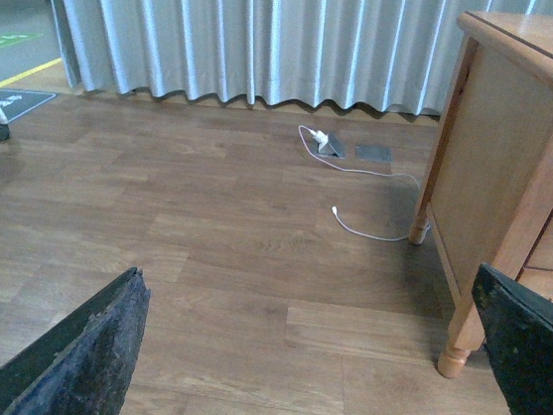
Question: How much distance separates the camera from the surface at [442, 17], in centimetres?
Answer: approximately 146.0cm

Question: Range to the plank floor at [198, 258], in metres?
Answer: approximately 0.928m

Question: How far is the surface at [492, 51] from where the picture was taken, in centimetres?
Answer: approximately 61.4cm

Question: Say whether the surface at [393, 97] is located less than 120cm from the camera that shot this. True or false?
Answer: false

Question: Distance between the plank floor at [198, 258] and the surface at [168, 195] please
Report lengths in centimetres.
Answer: approximately 28.6cm

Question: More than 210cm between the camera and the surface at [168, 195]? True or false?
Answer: false

